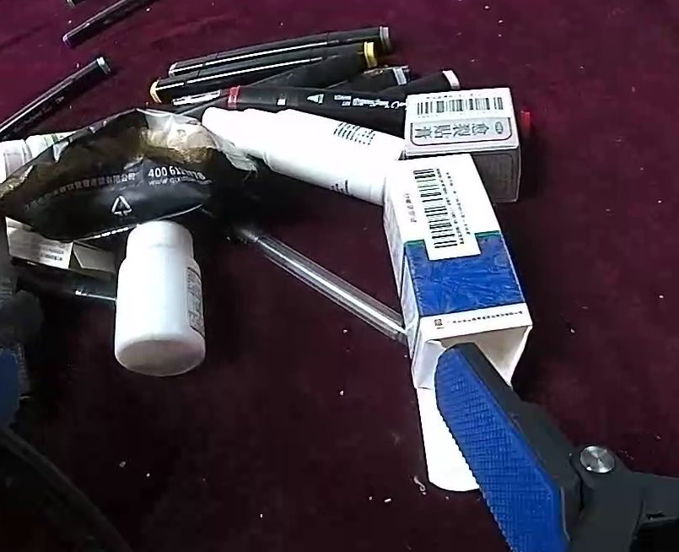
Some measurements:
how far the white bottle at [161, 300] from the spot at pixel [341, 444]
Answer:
85 millimetres
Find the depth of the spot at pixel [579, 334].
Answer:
177 millimetres
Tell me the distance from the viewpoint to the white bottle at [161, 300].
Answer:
187 millimetres
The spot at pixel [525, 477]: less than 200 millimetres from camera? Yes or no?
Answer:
yes
